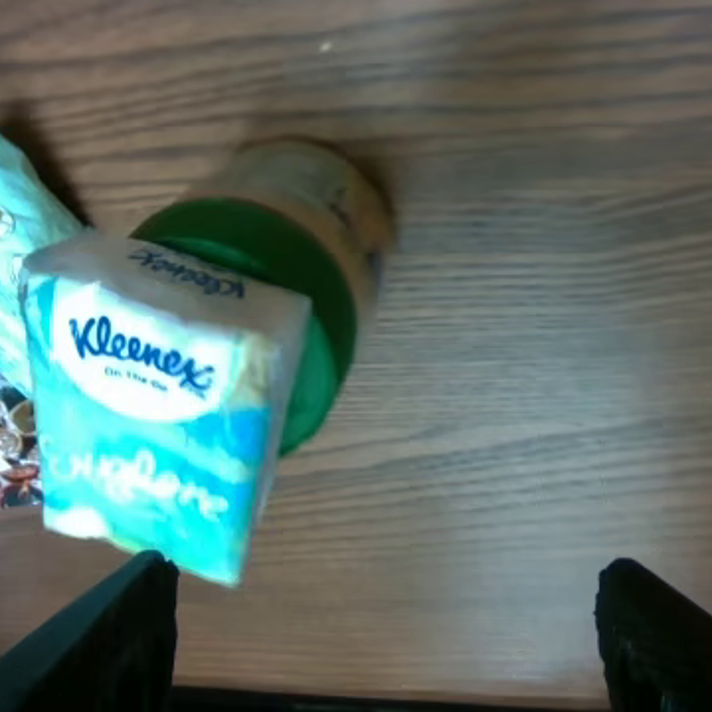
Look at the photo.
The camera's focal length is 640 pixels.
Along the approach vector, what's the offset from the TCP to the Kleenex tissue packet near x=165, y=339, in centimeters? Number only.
3.8
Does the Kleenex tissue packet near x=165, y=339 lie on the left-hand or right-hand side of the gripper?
left
